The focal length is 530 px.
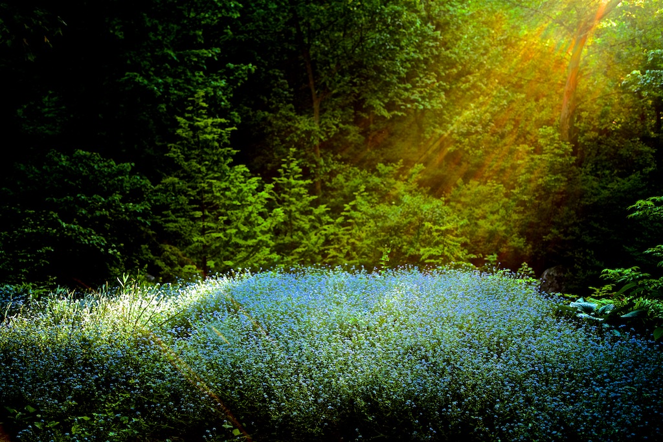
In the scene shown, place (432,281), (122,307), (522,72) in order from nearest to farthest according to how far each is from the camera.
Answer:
(122,307) < (432,281) < (522,72)

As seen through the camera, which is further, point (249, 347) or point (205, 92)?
point (205, 92)

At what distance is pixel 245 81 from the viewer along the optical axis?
1650 centimetres

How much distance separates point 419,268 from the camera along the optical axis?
10789mm

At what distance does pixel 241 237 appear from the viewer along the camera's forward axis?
1141 cm

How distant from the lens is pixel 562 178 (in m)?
12.1

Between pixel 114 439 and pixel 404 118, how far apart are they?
16353mm

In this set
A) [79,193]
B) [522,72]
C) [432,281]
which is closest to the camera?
[432,281]

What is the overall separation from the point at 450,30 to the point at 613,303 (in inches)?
553

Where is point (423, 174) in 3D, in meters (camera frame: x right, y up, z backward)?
(3.16, 1.60, -18.11)

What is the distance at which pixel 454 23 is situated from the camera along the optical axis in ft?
58.1

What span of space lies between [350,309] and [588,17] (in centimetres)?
1149

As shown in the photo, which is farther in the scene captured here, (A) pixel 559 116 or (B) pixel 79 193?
(A) pixel 559 116

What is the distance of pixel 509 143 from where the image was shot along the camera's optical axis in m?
16.9

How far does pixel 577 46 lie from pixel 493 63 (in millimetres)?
3291

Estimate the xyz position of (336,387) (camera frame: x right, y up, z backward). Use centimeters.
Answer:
(4, -147, -466)

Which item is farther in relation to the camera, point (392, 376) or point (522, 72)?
point (522, 72)

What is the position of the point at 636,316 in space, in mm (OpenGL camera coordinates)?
(3377, -1060, -5844)

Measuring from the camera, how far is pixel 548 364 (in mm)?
4746

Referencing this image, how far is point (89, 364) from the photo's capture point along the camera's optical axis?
18.6 ft

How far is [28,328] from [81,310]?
84cm

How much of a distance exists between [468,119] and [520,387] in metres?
12.9

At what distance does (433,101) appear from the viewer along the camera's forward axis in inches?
684
